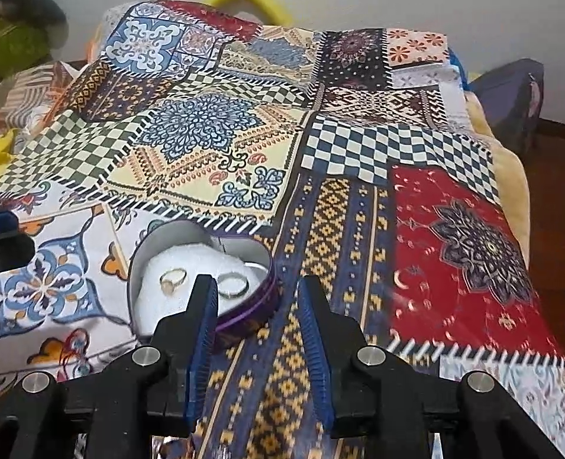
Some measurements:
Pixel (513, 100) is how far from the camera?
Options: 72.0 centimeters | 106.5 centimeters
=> 106.5 centimeters
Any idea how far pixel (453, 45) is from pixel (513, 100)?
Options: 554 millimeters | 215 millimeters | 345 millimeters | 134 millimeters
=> 345 millimeters
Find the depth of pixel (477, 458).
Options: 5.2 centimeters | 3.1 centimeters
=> 5.2 centimeters
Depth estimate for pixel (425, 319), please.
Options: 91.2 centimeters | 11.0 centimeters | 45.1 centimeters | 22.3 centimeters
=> 22.3 centimeters
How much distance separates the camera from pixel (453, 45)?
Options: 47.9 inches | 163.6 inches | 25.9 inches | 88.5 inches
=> 47.9 inches
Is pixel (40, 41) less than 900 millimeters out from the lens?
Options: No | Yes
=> No
